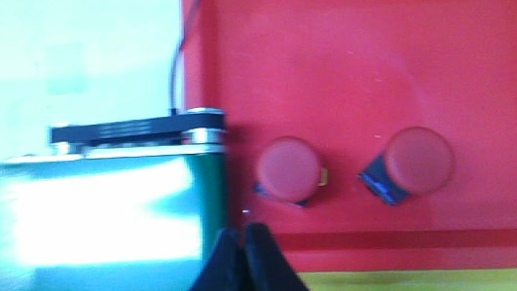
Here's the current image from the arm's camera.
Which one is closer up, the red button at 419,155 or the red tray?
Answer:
The red button
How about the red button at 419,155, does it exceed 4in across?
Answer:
No
